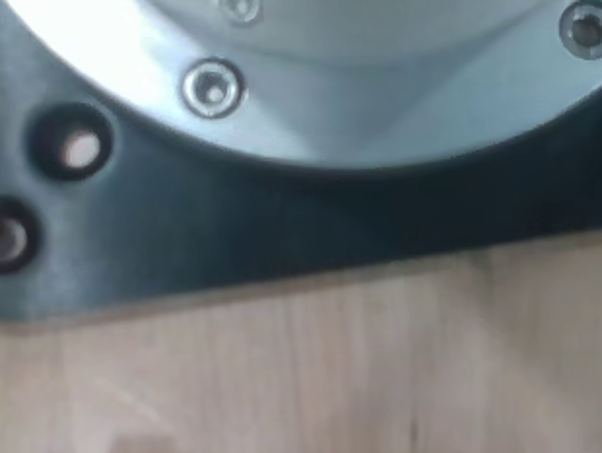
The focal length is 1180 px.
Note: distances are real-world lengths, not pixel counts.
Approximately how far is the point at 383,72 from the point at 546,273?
40mm

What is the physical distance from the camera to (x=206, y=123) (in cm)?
16.6

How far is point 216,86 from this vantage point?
6.58 inches

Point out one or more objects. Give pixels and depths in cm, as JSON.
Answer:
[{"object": "dark base plate", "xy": [352, 226], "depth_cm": 17.4}]

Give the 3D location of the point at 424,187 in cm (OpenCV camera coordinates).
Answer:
(1.8, -0.6, 17.4)

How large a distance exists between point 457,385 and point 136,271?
1.98 inches

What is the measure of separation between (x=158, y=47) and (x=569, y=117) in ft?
0.196

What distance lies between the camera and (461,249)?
173mm

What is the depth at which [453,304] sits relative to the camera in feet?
0.581

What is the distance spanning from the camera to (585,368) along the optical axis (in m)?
0.175

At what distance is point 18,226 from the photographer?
180mm

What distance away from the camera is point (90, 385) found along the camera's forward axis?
17.8 centimetres

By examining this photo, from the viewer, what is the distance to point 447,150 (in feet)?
0.538

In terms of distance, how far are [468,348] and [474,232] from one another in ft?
0.059

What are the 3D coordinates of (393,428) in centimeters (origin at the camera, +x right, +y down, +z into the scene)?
(1.4, 3.0, 17.5)
